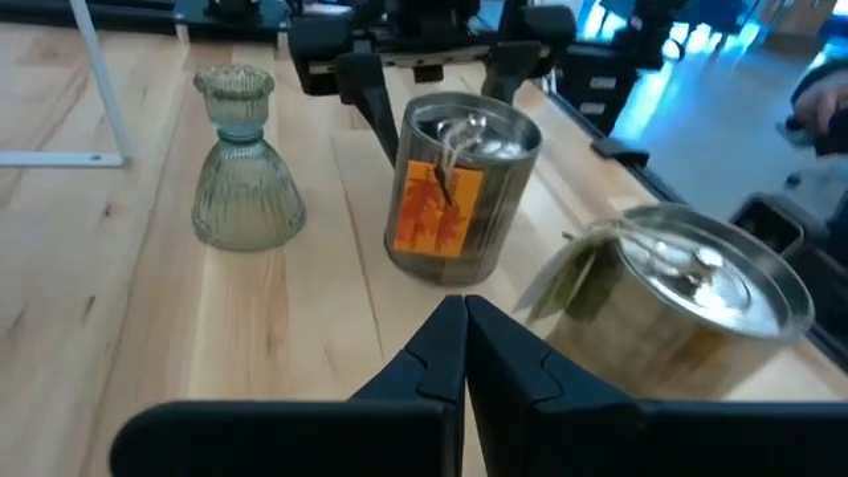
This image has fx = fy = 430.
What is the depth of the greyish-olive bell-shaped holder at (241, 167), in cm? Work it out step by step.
Real span ≈ 10.9 cm
Edge pixels: (248, 65), (248, 251)
Span in pixels = 251 - 65 = 186 px
Depth = focal length * real span / span in pixels = 430 * 10.9 / 186 = 25.2 cm
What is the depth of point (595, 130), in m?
0.50
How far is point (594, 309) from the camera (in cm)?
19.3
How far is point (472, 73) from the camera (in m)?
0.58
